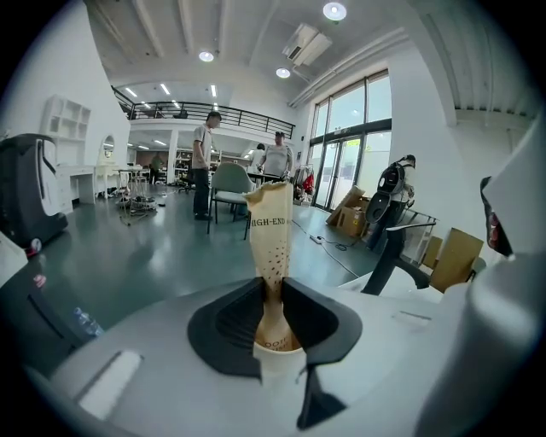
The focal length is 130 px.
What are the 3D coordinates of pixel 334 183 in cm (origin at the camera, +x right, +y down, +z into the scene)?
(198.9, -94.4, 373.8)

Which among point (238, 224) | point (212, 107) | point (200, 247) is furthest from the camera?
point (212, 107)

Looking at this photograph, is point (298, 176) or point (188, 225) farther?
point (298, 176)

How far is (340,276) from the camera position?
1.015 m

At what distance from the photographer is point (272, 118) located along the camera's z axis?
5147mm

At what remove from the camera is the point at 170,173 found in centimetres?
439.9

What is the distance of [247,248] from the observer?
4.149 ft

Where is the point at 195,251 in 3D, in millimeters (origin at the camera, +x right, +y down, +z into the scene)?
(-687, 341, 1049)

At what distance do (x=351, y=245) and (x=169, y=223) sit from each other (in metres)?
2.574

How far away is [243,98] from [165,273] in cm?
675.7

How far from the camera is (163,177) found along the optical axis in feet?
16.197

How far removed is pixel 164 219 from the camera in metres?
1.493

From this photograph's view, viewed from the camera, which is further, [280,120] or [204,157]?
[280,120]

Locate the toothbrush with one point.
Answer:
(270, 240)

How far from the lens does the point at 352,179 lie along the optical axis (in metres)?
3.156

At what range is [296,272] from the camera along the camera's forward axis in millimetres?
1026

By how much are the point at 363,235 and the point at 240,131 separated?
5.682 m

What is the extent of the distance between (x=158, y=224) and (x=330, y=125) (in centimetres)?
548.7
